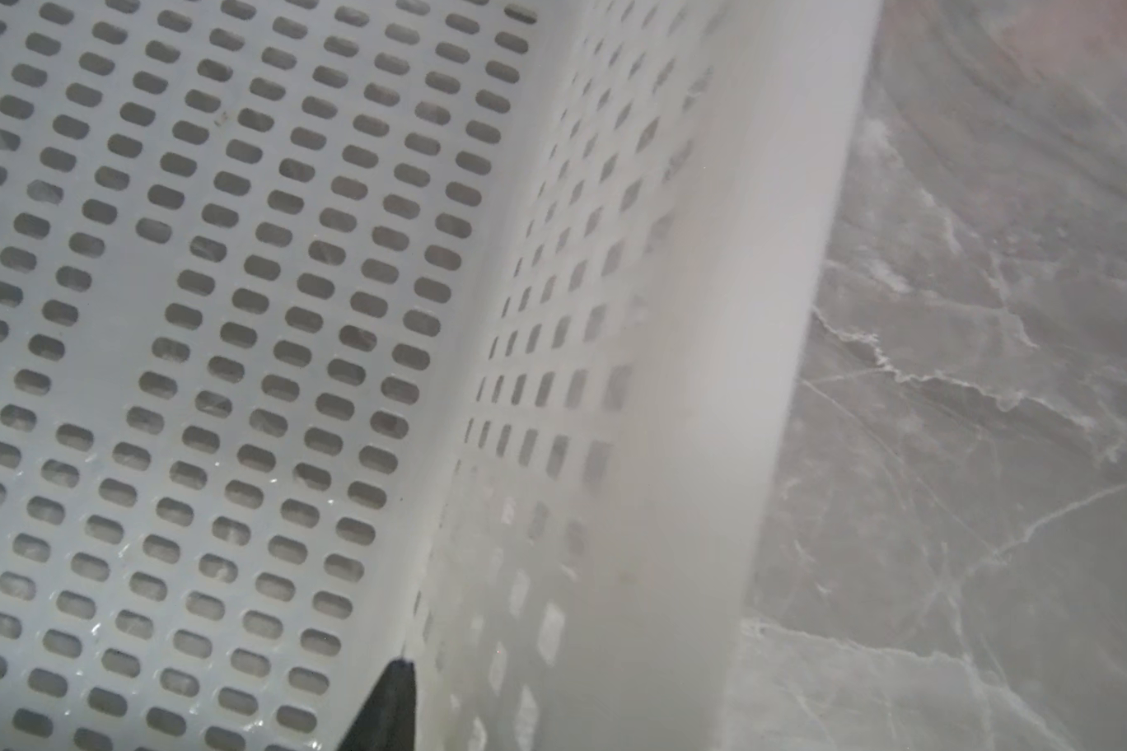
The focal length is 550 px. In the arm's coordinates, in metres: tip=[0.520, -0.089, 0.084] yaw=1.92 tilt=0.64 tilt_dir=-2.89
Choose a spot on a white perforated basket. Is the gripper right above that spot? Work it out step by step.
White perforated basket: pixel (292, 215)
Spot straight below the gripper: (490, 612)
Error right in the image ≈ -0.055 m
Error up in the image ≈ 0.102 m
Image right, in the arm's axes = (cos(yaw), sin(yaw)) = (cos(1.92), sin(1.92)) = (-0.342, 0.940)
Image up, in the arm's axes = (-sin(yaw), cos(yaw)) = (-0.940, -0.342)
Move = error right · image right + error up · image up = -0.055 · (-0.342, 0.940) + 0.102 · (-0.940, -0.342) = (-0.077, -0.087) m
New position = tip + move = (0.520, -0.089) + (-0.077, -0.087) = (0.443, -0.176) m
Length of the move = √((-0.077)² + (-0.087)²) = 0.116 m
Lined up (within 0.02 m)? 0.116 ≥ 0.02, so no
